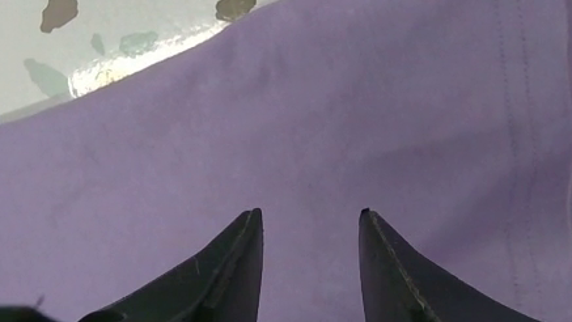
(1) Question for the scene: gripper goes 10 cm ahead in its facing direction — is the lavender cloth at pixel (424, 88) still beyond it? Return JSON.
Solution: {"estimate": false}
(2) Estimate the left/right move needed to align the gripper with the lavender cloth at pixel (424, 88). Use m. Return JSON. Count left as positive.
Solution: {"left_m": -0.040}
